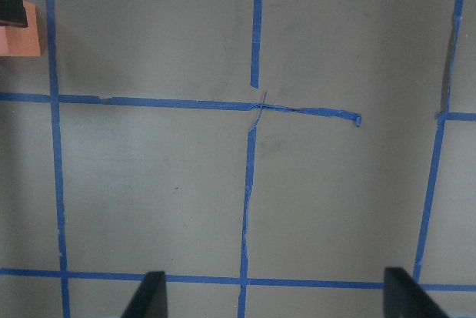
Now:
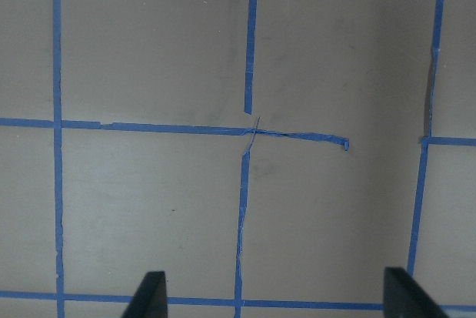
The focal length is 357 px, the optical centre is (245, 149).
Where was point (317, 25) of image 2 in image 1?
out of view
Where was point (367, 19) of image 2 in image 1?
out of view
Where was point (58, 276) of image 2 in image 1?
[61, 254]
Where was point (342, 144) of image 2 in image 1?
[354, 120]
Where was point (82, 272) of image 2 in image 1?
[85, 250]
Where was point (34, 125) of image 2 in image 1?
[31, 100]
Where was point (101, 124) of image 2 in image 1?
[100, 98]
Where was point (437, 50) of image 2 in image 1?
[459, 18]
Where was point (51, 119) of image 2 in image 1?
[48, 94]
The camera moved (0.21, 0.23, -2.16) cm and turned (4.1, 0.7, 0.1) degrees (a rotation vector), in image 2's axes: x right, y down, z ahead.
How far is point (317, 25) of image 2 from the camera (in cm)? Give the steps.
Same point in image 1: out of view, so can't triangulate
Estimated depth ≈ 45.0 cm
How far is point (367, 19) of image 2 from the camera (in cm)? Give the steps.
Same point in image 1: out of view, so can't triangulate
Estimated depth ≈ 45.1 cm
